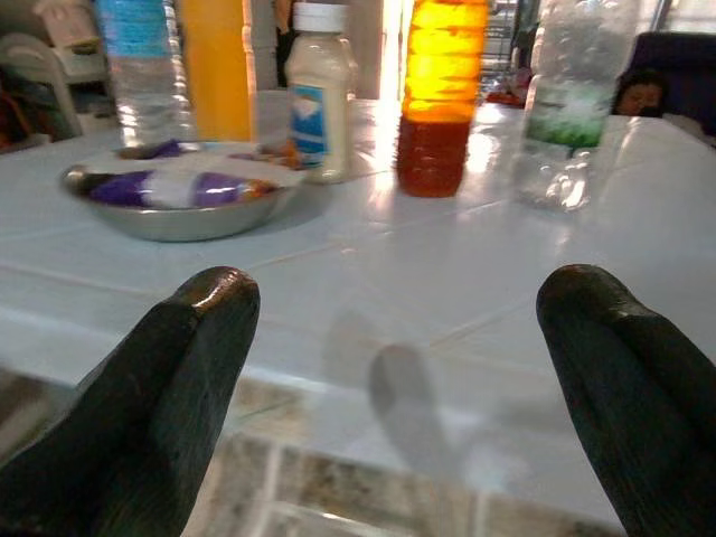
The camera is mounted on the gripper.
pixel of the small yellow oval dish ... no small yellow oval dish in this image
amber-filled bottle pixel ... x=440, y=90
small white opaque plastic bottle visible ... true
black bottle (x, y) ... can't see any black bottle
